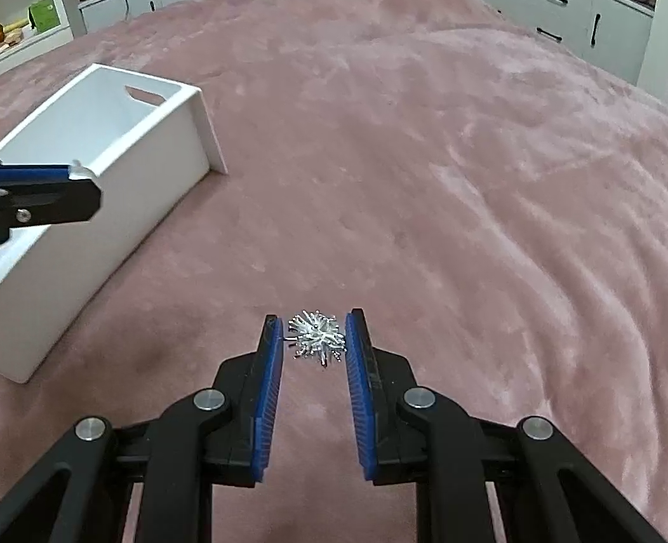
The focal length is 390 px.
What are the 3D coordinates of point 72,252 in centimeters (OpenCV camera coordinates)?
(-19.4, -0.9, 24.4)

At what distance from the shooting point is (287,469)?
0.197 m

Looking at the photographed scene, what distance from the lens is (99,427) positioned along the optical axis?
0.063 m

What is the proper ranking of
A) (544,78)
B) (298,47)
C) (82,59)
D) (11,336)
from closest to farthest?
(11,336)
(544,78)
(298,47)
(82,59)

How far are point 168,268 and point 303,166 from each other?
0.154 m

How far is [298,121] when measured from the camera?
393 millimetres

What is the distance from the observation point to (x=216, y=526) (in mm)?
175

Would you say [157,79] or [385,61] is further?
[385,61]

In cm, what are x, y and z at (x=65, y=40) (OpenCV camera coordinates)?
(-91.9, -75.8, 91.3)

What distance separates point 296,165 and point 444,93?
215mm

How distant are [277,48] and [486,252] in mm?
430

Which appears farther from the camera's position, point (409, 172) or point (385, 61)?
point (385, 61)

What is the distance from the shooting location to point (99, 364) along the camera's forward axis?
0.806ft

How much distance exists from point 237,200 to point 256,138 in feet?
0.299

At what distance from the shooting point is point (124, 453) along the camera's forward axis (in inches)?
2.54

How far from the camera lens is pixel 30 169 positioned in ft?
0.430

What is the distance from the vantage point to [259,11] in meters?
0.538

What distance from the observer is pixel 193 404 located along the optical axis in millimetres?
75

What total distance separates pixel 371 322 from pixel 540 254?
142 millimetres

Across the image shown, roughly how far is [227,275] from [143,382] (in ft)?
0.335

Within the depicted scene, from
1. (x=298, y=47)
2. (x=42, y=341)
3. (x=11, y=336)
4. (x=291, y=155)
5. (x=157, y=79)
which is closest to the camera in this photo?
(x=11, y=336)

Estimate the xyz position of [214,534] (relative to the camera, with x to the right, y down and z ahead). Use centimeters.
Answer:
(-6.3, 14.8, 17.2)
